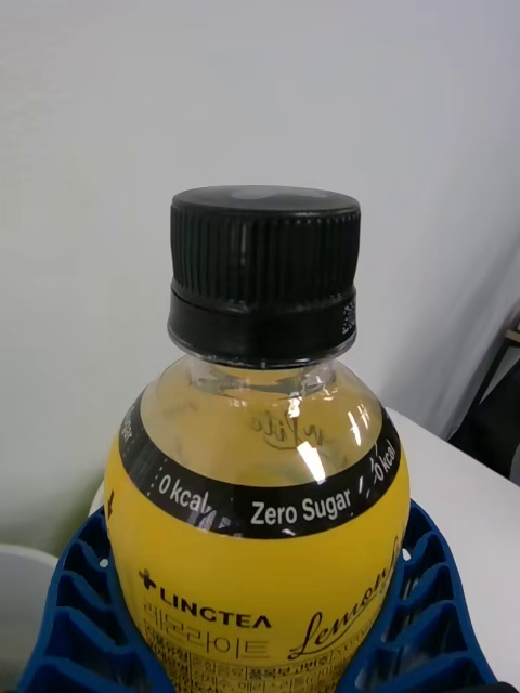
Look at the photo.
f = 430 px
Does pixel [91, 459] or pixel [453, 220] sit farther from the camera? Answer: pixel [453, 220]
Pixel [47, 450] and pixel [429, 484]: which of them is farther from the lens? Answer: pixel [429, 484]
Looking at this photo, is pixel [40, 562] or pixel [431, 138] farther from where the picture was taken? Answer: pixel [431, 138]
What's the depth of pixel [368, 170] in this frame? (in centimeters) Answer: 46.0 cm
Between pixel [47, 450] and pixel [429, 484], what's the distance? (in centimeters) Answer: 60.5 cm
